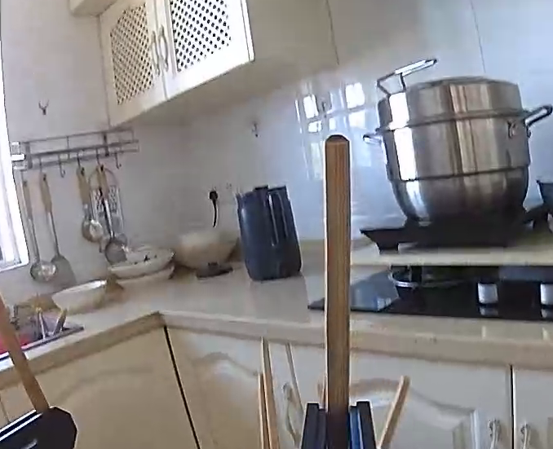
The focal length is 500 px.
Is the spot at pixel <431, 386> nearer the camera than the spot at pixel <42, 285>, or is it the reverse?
the spot at pixel <431, 386>

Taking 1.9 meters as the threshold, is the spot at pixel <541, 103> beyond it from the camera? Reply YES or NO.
NO

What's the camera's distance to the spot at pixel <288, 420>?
0.92 meters

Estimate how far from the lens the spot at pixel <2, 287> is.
1.40 meters

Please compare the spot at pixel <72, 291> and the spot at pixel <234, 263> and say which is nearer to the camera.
the spot at pixel <72, 291>

